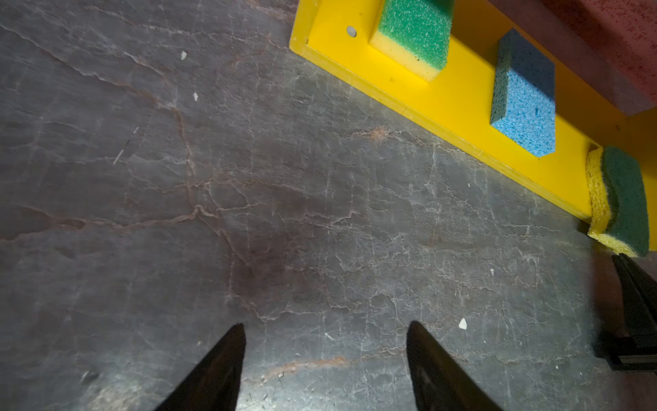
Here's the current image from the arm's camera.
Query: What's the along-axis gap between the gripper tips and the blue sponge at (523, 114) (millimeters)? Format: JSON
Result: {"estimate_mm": 187}
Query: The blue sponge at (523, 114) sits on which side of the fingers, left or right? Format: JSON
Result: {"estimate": "right"}
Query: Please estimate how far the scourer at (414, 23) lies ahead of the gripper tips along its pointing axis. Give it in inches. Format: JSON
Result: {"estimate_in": 7.1}
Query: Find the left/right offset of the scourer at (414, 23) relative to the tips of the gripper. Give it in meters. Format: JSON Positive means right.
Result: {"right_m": 0.078}
